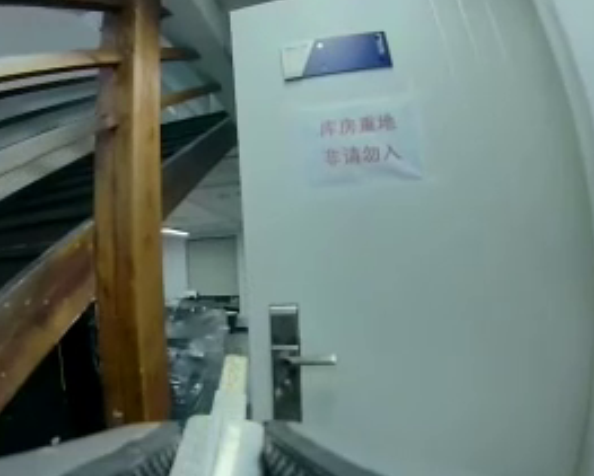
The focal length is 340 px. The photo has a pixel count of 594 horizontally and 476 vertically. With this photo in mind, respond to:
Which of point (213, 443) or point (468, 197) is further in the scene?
point (468, 197)

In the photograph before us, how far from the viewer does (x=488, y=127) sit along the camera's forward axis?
2.595 feet

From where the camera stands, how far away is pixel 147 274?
88.8cm

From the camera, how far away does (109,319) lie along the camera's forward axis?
0.833 meters

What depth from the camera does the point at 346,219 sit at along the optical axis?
0.814m

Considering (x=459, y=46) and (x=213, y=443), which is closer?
(x=213, y=443)

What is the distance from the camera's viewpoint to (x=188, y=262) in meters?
4.559

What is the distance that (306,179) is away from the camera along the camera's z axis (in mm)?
833

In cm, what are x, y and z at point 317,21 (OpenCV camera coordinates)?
(7.4, -59.1, 86.5)

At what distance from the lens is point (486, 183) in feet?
2.565

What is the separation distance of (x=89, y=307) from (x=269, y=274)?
577 millimetres

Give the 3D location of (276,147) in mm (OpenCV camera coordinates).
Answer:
(-47, -228, 849)

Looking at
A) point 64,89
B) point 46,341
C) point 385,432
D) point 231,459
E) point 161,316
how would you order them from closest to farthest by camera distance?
1. point 231,459
2. point 46,341
3. point 385,432
4. point 161,316
5. point 64,89

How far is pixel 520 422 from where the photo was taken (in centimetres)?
72.0

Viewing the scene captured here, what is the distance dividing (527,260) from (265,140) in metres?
0.691

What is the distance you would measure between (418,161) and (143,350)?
85.2 cm

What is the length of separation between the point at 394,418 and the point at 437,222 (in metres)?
0.467

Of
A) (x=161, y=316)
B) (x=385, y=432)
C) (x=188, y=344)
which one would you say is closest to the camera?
(x=385, y=432)

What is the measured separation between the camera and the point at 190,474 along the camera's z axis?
85 millimetres

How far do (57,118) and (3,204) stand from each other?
0.952 metres

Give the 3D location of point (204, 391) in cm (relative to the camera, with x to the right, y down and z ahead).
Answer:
(-39.7, 69.2, 140.3)

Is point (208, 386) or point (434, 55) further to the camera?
point (208, 386)

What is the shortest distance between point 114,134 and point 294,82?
53.4 cm
